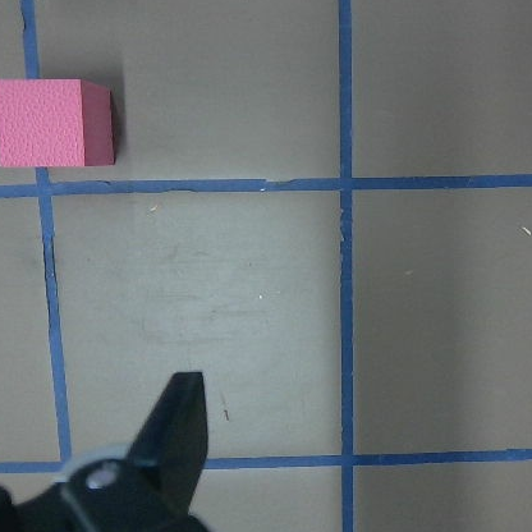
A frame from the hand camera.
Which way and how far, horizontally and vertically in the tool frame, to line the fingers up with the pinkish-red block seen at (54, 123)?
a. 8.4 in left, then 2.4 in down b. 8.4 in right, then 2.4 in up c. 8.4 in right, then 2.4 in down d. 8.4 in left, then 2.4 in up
d
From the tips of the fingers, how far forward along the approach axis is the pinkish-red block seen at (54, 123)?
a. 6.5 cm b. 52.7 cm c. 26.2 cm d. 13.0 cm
c
